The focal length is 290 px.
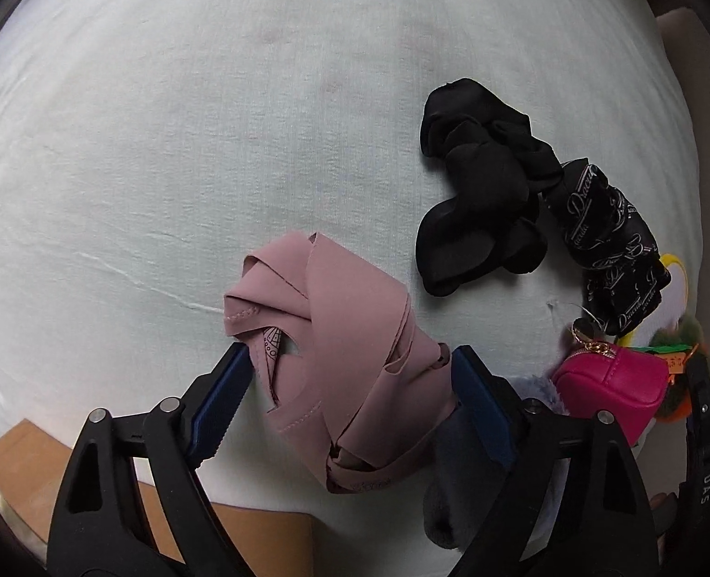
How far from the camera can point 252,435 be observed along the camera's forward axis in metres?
0.12

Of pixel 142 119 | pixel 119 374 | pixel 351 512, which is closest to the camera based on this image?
pixel 142 119

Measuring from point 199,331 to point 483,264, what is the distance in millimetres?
115

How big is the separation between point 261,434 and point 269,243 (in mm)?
90

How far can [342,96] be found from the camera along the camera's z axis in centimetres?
9.5

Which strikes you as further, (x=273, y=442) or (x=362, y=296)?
(x=273, y=442)

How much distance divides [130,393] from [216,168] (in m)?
0.12

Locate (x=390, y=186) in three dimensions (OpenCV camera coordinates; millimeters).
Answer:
(14, -39, 105)

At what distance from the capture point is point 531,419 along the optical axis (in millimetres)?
62

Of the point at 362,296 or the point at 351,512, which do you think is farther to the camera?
the point at 351,512

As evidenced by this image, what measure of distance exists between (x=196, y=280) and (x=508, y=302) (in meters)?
0.14

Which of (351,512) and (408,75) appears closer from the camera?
(408,75)

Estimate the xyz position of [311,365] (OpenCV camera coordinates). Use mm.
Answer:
(-16, 28, 101)

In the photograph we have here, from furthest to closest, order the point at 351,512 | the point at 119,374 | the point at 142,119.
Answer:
the point at 351,512
the point at 119,374
the point at 142,119

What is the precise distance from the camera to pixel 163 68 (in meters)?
0.08

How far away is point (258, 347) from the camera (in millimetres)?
105

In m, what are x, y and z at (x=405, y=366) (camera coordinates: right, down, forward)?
(0.017, 0.027, 0.095)

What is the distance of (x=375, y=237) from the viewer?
108 mm

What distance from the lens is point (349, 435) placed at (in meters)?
0.09

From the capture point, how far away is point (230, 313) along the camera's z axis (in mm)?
102

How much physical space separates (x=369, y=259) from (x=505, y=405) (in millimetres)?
72

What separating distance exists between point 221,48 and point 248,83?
1.12 inches

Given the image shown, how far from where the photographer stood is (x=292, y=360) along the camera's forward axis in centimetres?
10.6
